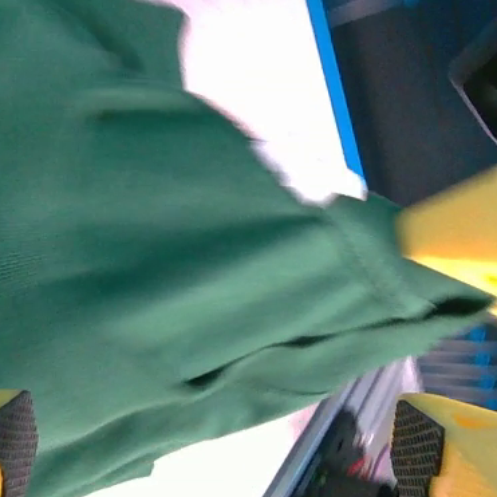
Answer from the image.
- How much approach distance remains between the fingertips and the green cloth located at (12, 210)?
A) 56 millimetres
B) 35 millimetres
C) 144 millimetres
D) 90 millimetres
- C
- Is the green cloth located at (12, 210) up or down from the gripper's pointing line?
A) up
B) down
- B
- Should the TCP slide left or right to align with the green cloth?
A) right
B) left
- B
